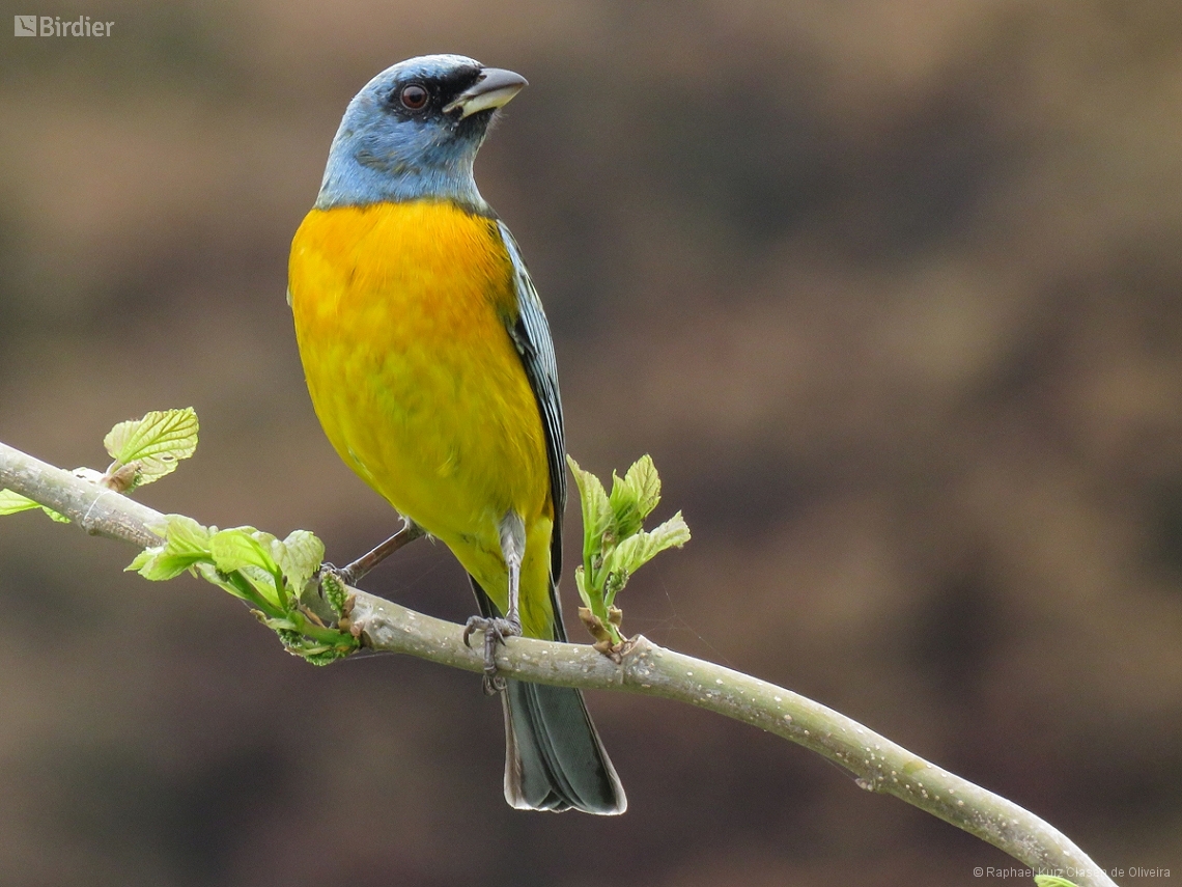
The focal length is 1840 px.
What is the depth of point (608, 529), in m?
0.32
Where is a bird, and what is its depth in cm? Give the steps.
Pixel: (447, 386)
Opposite edges: (376, 78), (554, 805)
Span in the image = sqrt((554 - 376)^2 + (805 - 78)^2) = 748 px
Physical span ≈ 16.3 cm
Distance = focal length * physical span / span in the image = 1840 * 16.3 / 748 = 40.1 cm
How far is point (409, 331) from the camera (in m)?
0.38
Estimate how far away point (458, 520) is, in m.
0.41
